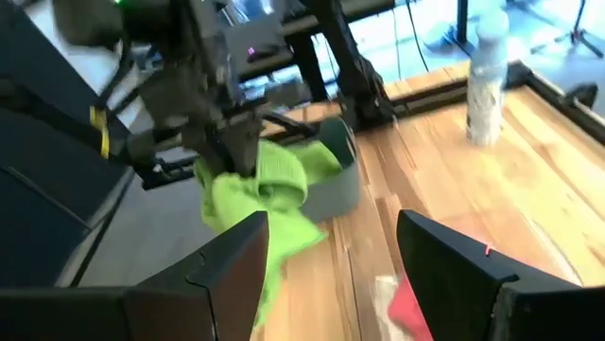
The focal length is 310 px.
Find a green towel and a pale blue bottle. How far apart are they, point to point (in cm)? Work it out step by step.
Green towel: at (267, 189), depth ~ 32.3 cm
Pale blue bottle: at (490, 56), depth ~ 49.7 cm
Gap in the image plane ~ 39.7 cm
Depth gap = 49.7 - 32.3 = 17.4 cm
Straight-line distance = sqrt(gap in the image plane**2 + depth gap**2) = sqrt(39.7**2 + 17.4**2) = 43.3 cm
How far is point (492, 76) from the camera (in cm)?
51.3
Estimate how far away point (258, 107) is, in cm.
27.9
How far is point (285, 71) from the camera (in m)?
1.14
